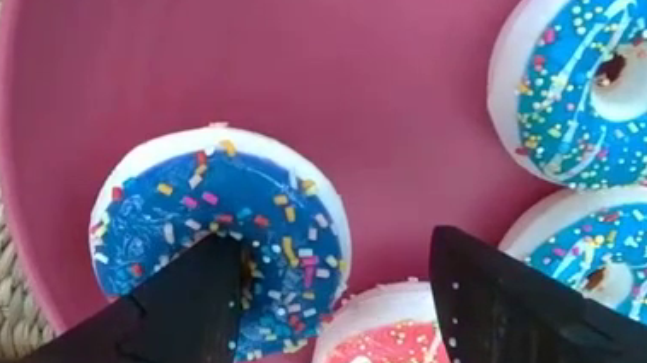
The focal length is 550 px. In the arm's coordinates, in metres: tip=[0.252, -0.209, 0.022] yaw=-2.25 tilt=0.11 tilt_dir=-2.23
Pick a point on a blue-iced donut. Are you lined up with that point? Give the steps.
Blue-iced donut: pixel (606, 125)
Going straight down, the gripper lands at: (332, 265)
Error right in the image ≈ 0.055 m
Error up in the image ≈ 0.027 m
Image right, in the arm's axes = (cos(yaw), sin(yaw)) = (cos(-2.25), sin(-2.25)) = (-0.628, -0.778)
Image up, in the arm's axes = (-sin(yaw), cos(yaw)) = (0.778, -0.628)
Move = error right * image right + error up * image up = 0.055 * (-0.628, -0.778) + 0.027 * (0.778, -0.628) = (-0.014, -0.060) m
New position = tip + move = (0.252, -0.209) + (-0.014, -0.060) = (0.238, -0.269) m
Length of the move = sqrt((-0.014)^2 + (-0.060)^2) = 0.062 m
Lined up (within 0.02 m)? 0.062 >= 0.02, so no
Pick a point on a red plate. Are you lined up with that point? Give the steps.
Red plate: pixel (275, 0)
Going straight down, the gripper lands at: (332, 265)
Error right in the image ≈ -0.009 m
Error up in the image ≈ 0.049 m
Image right, in the arm's axes = (cos(yaw), sin(yaw)) = (cos(-2.25), sin(-2.25)) = (-0.628, -0.778)
Image up, in the arm's axes = (-sin(yaw), cos(yaw)) = (0.778, -0.628)
Move = error right * image right + error up * image up = -0.009 * (-0.628, -0.778) + 0.049 * (0.778, -0.628) = (0.044, -0.024) m
New position = tip + move = (0.252, -0.209) + (0.044, -0.024) = (0.296, -0.233) m
Length of the move = sqrt(0.044^2 + (-0.024)^2) = 0.050 m
Lined up (within 0.02 m)? 0.050 >= 0.02, so no
